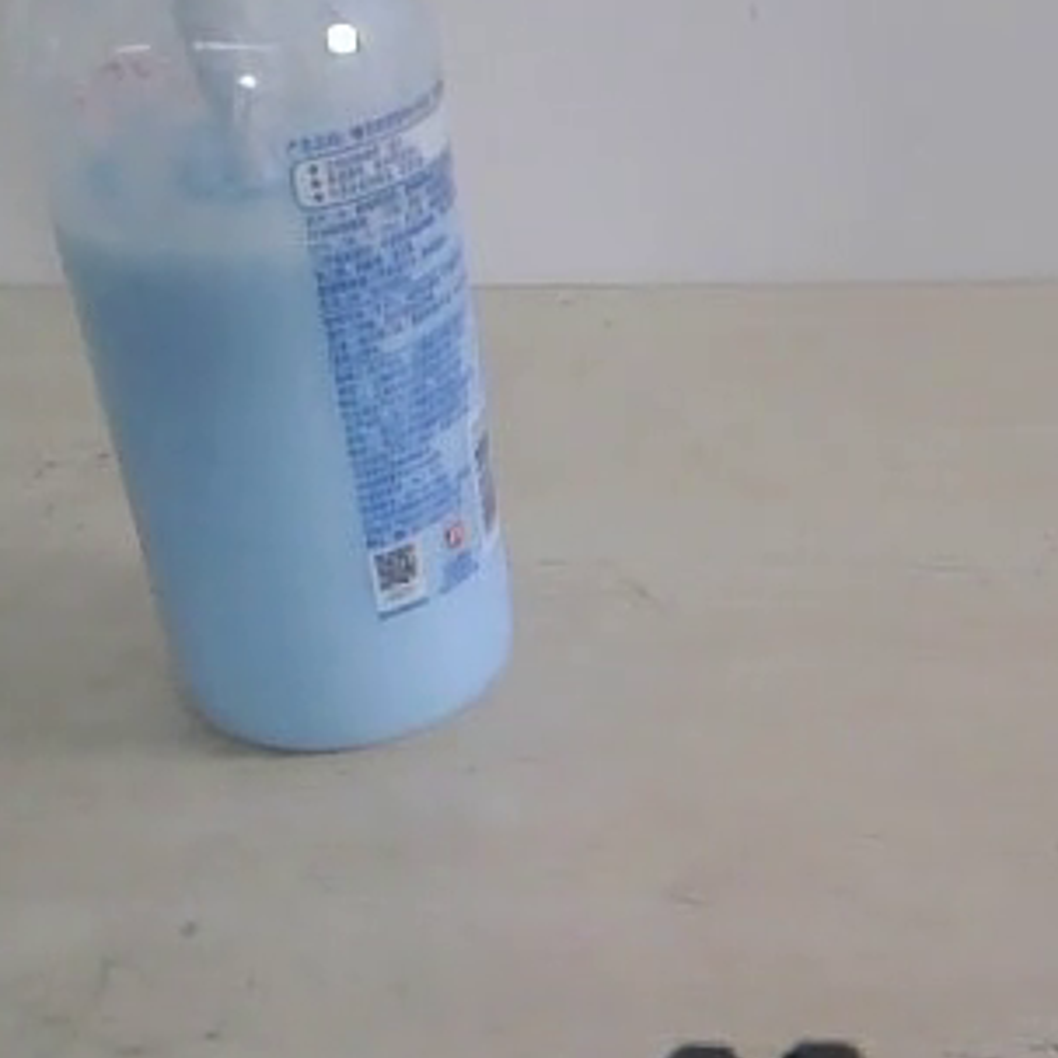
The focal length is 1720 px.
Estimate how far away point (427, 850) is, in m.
0.39
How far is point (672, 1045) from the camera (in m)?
0.34
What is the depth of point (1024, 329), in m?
0.62
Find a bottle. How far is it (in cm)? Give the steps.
Position in the image: (305, 392)
Edge pixels: (94, 364), (471, 293)
Size in pixels = √((471 - 94)² + (364 - 293)²) = 384 px
True size ≈ 8.2 cm
Distance = focal length · true size / size in pixels = 1720 · 8.2 / 384 = 36.7 cm
